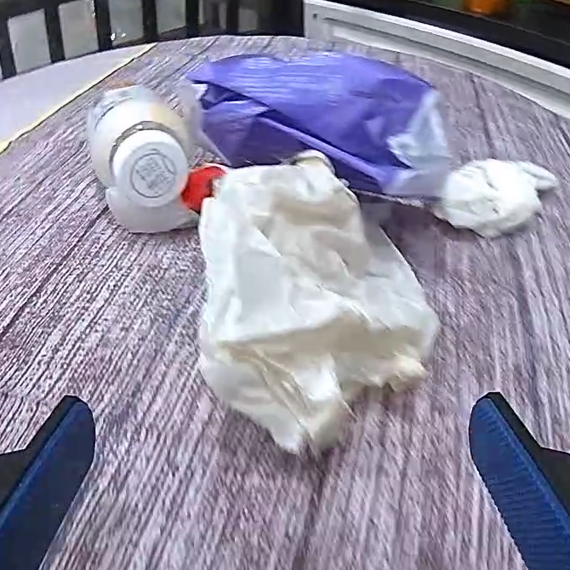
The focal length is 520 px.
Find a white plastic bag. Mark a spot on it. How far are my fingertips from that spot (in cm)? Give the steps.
Where the fingertips would meet: pixel (289, 407), depth ≈ 12.9 cm
White plastic bag: pixel (313, 313), depth ≈ 16.4 cm
Forward = object depth - fingertip depth = 16.4 - 12.9 = 3.5 cm
Right of the fingertips ≈ 0.8 cm
Down from the fingertips ≈ -2.1 cm
Straight-line distance = √(forward² + right² + down²) = √(3.5² + 0.8² + (-2.1)²) = 4.2 cm
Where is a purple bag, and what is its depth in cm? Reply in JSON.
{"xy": [356, 110], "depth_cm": 23.9}
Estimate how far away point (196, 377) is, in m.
0.214
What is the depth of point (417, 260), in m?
0.273
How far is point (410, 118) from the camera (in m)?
0.236
